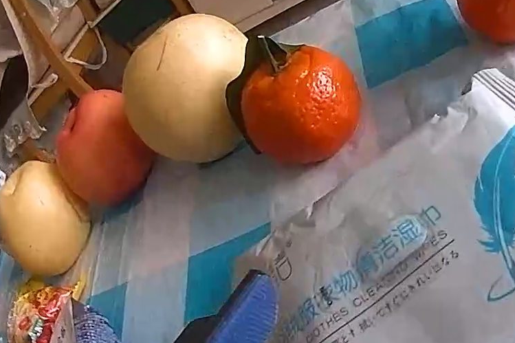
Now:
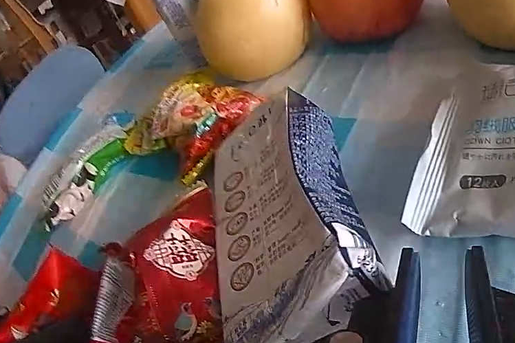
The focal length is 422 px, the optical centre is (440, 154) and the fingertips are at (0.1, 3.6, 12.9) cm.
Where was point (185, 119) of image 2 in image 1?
[23, 333]
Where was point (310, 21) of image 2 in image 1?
[79, 200]
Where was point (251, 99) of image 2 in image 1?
[61, 293]
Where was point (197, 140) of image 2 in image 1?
out of view
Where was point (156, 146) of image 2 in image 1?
out of view
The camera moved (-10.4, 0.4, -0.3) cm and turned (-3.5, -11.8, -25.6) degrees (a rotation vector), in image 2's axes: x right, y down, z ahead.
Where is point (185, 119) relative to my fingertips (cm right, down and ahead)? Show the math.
Same point in image 1: (23, 333)
Lens distortion: too large to triangulate
Depth by eye ≈ 20.1 cm
Right of the camera ≈ -14.0 cm
Down from the camera ≈ -1.9 cm
From the fingertips = (right, down, depth) − fingertips = (-14.0, -1.9, 20.1) − (0.1, 3.6, 12.9) = (-14.1, -5.5, 7.2) cm
Between the fingers? no
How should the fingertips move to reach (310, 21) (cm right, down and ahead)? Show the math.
Same point in image 1: (79, 200)
Lens distortion: too large to triangulate
Depth by eye ≈ 26.0 cm
Right of the camera ≈ -8.6 cm
Down from the camera ≈ -8.8 cm
From the fingertips = (right, down, depth) − fingertips = (-8.6, -8.8, 26.0) − (0.1, 3.6, 12.9) = (-8.7, -12.4, 13.1) cm
Between the fingers? no
